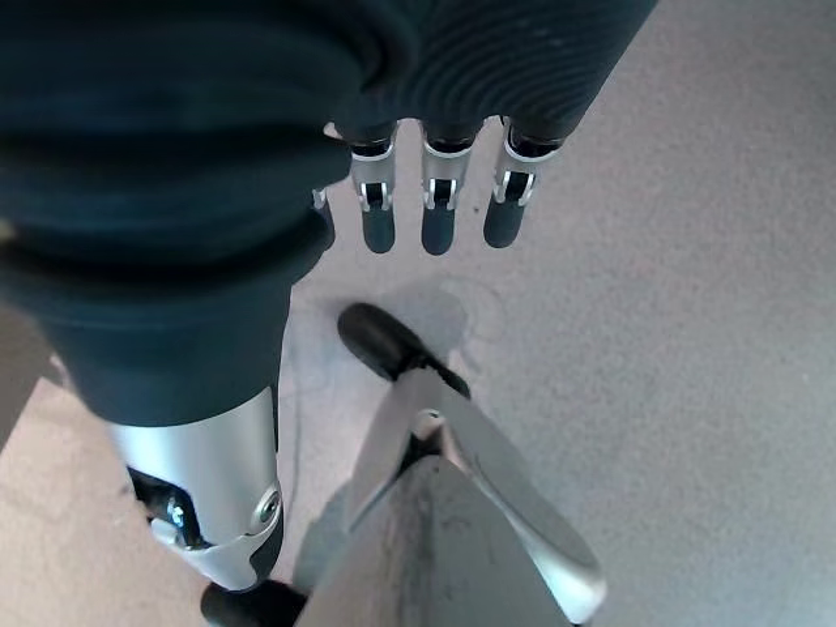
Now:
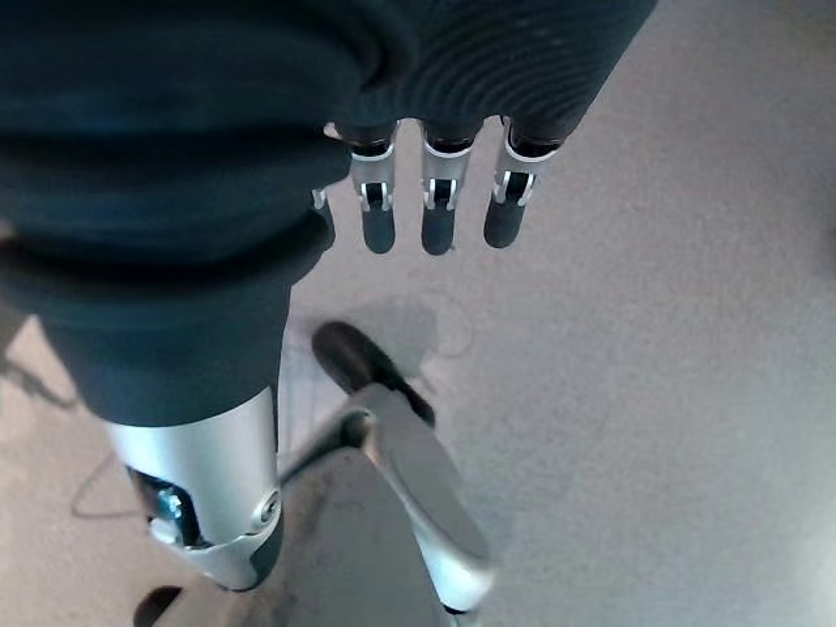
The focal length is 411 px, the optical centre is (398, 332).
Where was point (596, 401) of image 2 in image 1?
[643, 355]
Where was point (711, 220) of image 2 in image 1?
[754, 150]
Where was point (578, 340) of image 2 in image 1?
[618, 293]
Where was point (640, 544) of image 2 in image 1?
[703, 499]
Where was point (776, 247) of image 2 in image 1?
[828, 172]
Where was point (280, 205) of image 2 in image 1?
on the gripper
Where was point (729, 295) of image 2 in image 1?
[782, 229]
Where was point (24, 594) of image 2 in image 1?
[94, 588]
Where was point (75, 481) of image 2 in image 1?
hidden
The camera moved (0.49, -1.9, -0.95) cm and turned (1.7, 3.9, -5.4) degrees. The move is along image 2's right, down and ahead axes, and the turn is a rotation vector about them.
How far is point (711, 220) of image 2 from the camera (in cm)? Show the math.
Same point in image 1: (754, 150)
Lens distortion: small
With the camera's turn undone = (754, 150) rotated by (-1.7, -3.9, 5.4) degrees = (718, 204)
Shift in y = 204 - 220 = -16 px
Pixels from centre = 204 - 332 = -128 px
Depth = (focal length × move down - pixels from centre × move ahead) / shift = (411 × (-1.9) - (-128) × (-0.95)) / (-16) = (-780.9 - 121.6) / (-16) = -902.5 / (-16) = 56.4 cm
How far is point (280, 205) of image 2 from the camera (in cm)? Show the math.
Same point in image 1: it moves with the camera, so can't triangulate
Estimated depth ≈ 6.5 cm
